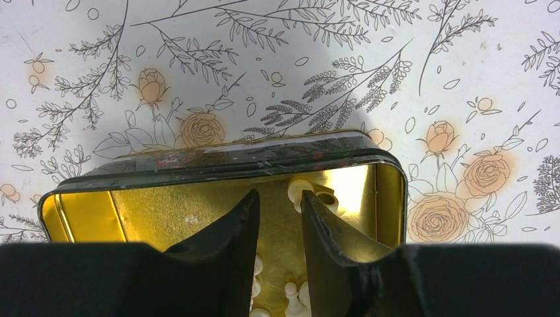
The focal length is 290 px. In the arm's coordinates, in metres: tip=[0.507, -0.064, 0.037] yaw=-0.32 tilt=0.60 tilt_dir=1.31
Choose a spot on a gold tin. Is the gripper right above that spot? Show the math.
Gold tin: at (146, 199)
Where the gripper would land: (283, 181)
Offset right in the image ≈ -0.089 m
Offset up in the image ≈ -0.015 m
Image right, in the arm's axes = (cos(yaw), sin(yaw)) = (cos(-0.32), sin(-0.32)) = (0.949, -0.315)
Image up, in the arm's axes = (-sin(yaw), cos(yaw)) = (0.315, 0.949)
Move = offset right × image right + offset up × image up = -0.089 × (0.949, -0.315) + (-0.015) × (0.315, 0.949) = (-0.089, 0.014) m
New position = tip + move = (0.507, -0.064) + (-0.089, 0.014) = (0.418, -0.050) m
Distance to move = √((-0.089)² + 0.014²) = 0.090 m
Lined up (within 0.02 m)? 0.090 ≥ 0.02, so no
